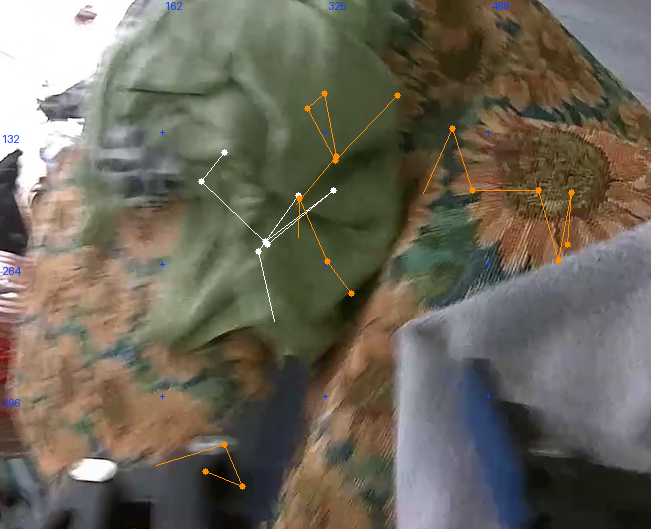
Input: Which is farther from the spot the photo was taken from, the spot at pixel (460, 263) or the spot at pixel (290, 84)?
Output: Farther: the spot at pixel (290, 84)
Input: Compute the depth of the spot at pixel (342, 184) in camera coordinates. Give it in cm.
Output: It's about 21.2 cm away.
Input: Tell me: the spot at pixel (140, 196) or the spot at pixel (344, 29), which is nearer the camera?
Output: It's the spot at pixel (344, 29).
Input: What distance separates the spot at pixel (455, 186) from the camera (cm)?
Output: It's about 18.0 cm away.
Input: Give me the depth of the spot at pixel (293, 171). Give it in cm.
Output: I'd estimate 21.1 cm.
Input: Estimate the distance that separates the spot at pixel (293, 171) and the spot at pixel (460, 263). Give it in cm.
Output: About 9.7 cm, straight-line.
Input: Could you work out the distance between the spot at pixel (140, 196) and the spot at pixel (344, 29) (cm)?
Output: 18.0 cm
